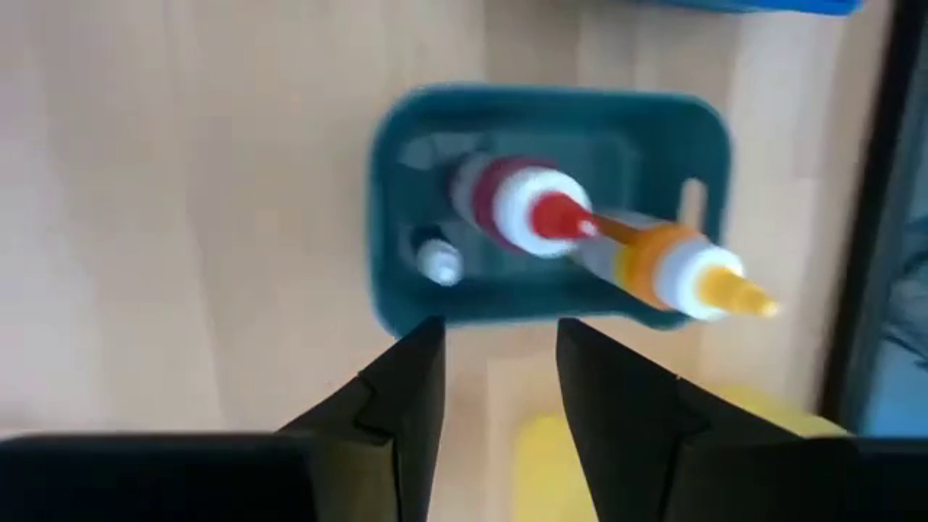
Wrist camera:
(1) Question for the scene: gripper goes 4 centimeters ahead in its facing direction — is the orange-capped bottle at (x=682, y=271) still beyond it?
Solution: Yep.
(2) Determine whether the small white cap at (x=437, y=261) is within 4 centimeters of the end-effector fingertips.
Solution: Nope.
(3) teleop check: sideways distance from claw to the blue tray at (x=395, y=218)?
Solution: Left: 1.7 inches.
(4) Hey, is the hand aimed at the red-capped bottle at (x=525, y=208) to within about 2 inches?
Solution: Yep.
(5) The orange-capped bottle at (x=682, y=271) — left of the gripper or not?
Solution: Nope.
